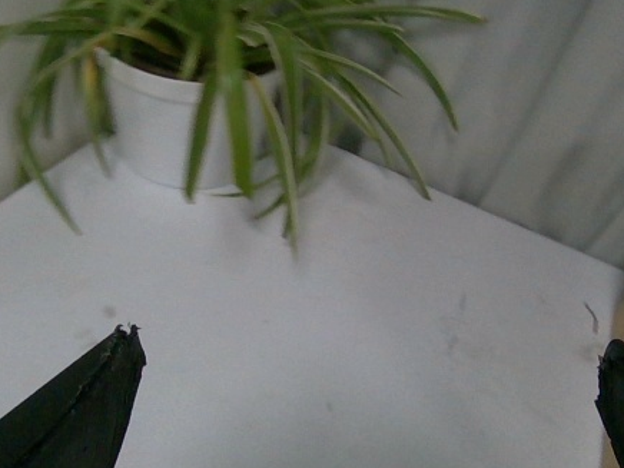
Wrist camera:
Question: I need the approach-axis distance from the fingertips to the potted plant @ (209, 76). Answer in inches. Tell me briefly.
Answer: 12.8 inches.

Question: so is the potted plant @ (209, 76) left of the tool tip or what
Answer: yes

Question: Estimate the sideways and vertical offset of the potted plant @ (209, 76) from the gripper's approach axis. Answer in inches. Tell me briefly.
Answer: It's 3.2 inches left and 1.9 inches down.

